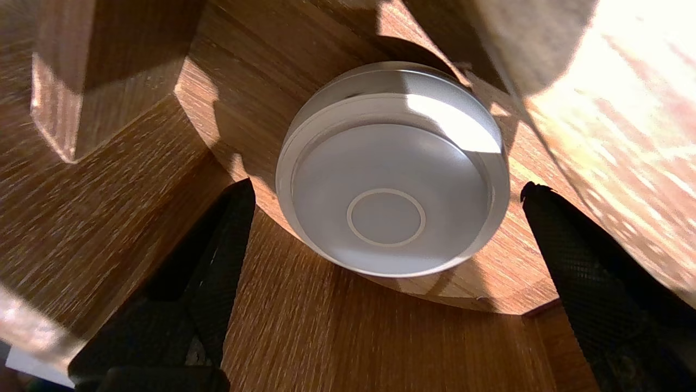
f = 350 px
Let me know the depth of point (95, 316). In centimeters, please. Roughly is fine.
Estimated at 13 centimeters.
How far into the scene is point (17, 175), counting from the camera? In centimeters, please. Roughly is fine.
Its depth is about 12 centimeters.
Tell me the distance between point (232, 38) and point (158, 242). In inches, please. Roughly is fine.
My estimate is 4 inches.
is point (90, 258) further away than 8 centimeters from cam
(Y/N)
Y.
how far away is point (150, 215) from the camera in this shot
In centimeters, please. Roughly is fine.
That's 16 centimeters.
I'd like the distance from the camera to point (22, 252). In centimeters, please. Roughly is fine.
Its depth is about 11 centimeters.
